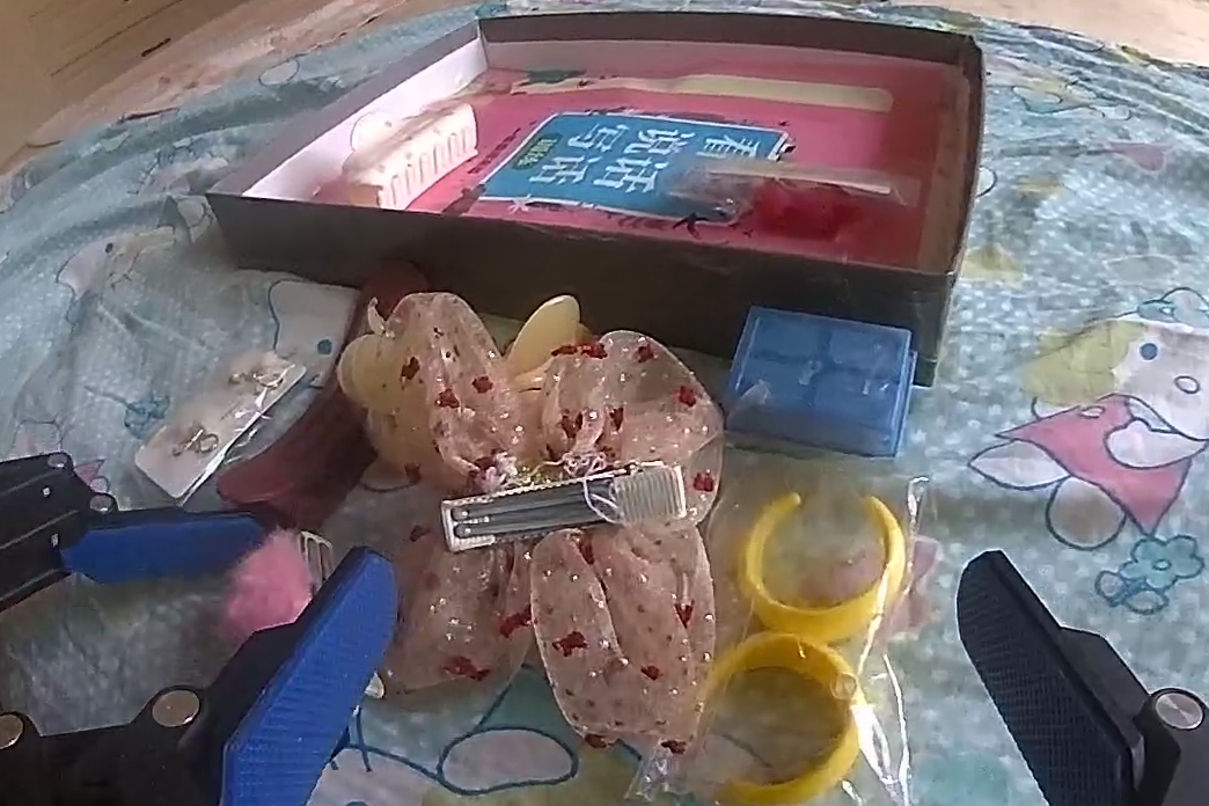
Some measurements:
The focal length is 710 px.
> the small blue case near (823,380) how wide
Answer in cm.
4.2 centimetres
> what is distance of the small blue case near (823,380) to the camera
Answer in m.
0.160 metres
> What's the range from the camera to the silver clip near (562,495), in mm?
131 millimetres
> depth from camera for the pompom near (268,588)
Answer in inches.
5.1 inches
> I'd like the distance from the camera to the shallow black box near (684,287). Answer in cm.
18.9 centimetres
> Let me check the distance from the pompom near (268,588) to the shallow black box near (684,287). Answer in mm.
128 millimetres
